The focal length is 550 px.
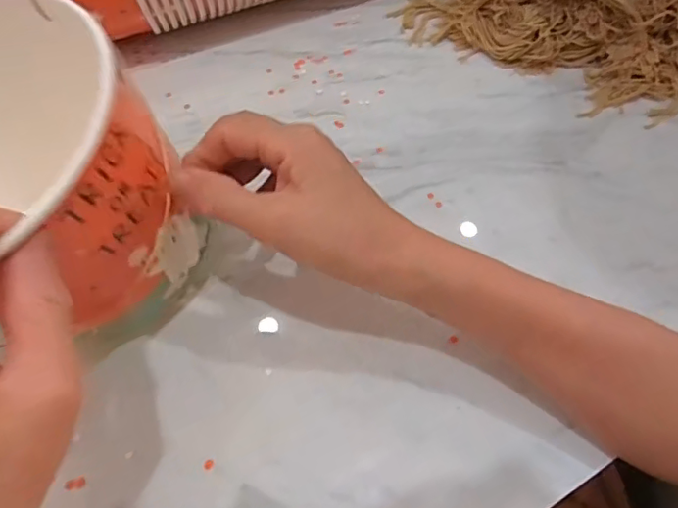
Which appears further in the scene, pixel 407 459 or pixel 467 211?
pixel 467 211

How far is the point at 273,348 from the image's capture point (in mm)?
354

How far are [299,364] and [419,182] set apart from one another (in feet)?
0.503

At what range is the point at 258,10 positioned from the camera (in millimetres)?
525

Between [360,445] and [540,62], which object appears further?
[540,62]

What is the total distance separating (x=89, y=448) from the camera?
0.337 metres

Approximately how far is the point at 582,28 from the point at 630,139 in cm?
11.1

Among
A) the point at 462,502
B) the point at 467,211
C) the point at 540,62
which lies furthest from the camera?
the point at 540,62

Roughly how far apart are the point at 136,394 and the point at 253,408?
68 millimetres

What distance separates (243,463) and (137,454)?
0.189 feet

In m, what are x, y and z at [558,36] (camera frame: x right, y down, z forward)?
(0.192, -0.189, 0.440)

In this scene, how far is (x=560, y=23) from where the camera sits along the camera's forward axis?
44.3 centimetres

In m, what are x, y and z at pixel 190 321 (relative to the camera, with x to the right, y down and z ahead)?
(-0.089, 0.039, 0.369)

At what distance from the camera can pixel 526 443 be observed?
0.317 meters

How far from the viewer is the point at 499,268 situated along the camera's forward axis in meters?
0.289

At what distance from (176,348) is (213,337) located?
0.021m

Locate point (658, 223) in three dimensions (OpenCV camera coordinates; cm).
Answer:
(23.0, -2.2, 37.2)

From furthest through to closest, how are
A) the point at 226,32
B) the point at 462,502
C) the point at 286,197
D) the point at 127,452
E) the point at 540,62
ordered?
the point at 226,32 → the point at 540,62 → the point at 127,452 → the point at 462,502 → the point at 286,197

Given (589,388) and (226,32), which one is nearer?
(589,388)

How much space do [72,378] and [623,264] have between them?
1.069 feet

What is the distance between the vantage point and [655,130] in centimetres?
41.9

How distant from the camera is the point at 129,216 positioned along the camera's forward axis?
11.21 inches

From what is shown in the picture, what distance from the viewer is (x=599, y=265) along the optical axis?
36.6 centimetres
